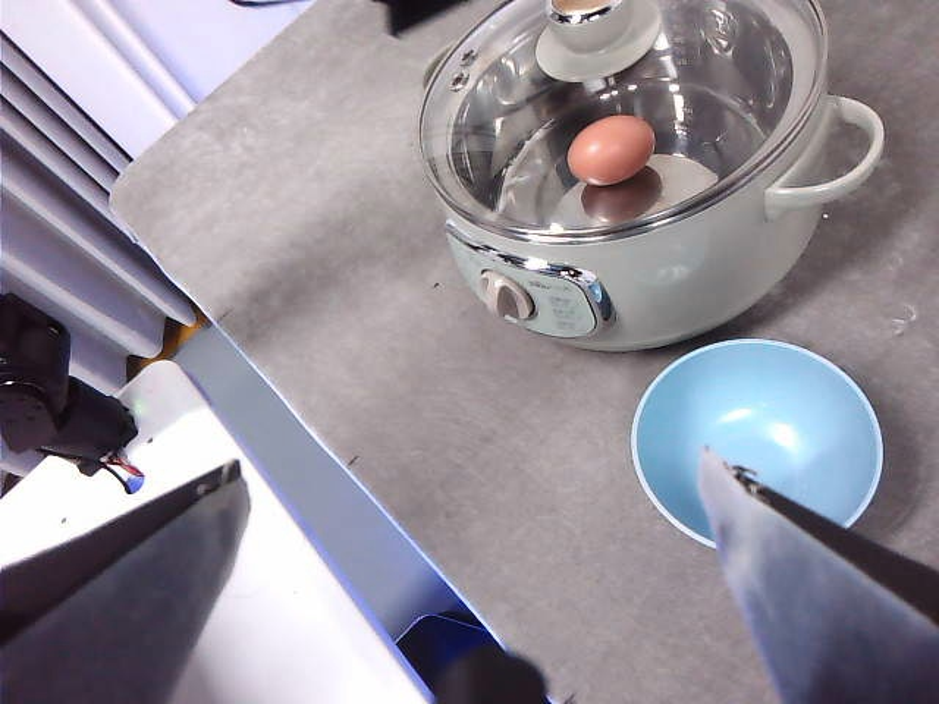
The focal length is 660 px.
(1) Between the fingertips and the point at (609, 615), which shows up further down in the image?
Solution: The point at (609, 615) is further down in the image.
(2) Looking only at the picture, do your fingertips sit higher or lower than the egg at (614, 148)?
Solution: In the picture, the fingertips appear lower than the egg at (614, 148).
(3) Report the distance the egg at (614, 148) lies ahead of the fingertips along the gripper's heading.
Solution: 32.3 cm more.
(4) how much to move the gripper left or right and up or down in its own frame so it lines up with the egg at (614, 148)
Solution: It's 8.5 cm to the right and 4.0 cm up.
